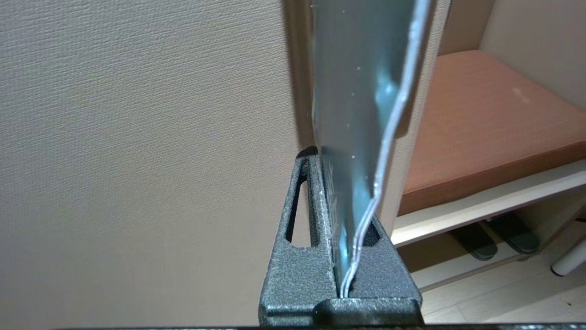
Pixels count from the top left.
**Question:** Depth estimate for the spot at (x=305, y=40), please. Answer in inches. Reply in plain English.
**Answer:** In camera coordinates, the spot at (x=305, y=40) has a depth of 6.1 inches.

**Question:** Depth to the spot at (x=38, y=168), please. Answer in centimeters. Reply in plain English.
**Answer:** The spot at (x=38, y=168) has a depth from the camera of 16.0 centimeters.

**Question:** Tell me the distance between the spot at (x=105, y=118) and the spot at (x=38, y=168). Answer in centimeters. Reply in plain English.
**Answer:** Straight-line distance, the spot at (x=105, y=118) to the spot at (x=38, y=168): 4.9 centimeters.

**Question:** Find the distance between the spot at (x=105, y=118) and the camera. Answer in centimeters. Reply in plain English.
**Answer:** Seen from the camera, the spot at (x=105, y=118) lies at a depth of 15.3 centimeters.

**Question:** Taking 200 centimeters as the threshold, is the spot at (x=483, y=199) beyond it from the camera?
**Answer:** No

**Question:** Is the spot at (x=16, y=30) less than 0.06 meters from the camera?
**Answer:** No

